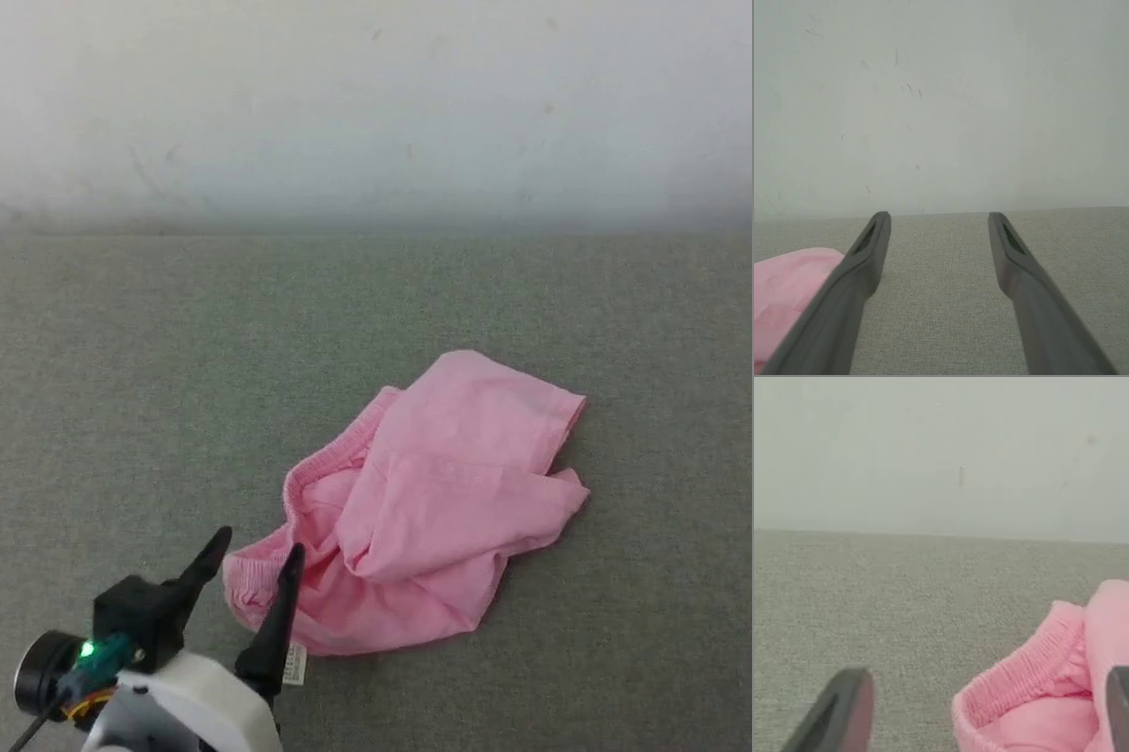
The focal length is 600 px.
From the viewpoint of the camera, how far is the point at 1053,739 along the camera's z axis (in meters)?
0.215

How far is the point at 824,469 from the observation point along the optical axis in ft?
1.890

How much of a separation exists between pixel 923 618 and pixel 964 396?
295 mm

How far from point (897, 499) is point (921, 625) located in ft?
0.981

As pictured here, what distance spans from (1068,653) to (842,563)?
183mm

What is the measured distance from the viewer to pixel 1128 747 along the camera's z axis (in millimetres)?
85

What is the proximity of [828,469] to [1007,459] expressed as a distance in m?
0.170

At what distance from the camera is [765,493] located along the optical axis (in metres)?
0.581

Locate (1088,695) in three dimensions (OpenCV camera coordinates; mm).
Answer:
(60, 54, 241)

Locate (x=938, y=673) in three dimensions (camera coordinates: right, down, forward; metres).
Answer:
(-0.001, 0.051, 0.281)

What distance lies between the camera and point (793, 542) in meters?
0.411

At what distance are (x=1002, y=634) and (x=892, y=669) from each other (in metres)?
0.068

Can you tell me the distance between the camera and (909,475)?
59.1 cm

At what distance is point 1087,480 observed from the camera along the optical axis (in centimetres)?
62.2

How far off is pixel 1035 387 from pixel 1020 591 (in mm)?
267

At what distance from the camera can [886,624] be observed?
317 mm

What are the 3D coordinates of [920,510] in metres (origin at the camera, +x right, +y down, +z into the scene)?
(-0.021, -0.053, 0.611)

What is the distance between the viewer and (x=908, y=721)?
9.93 inches
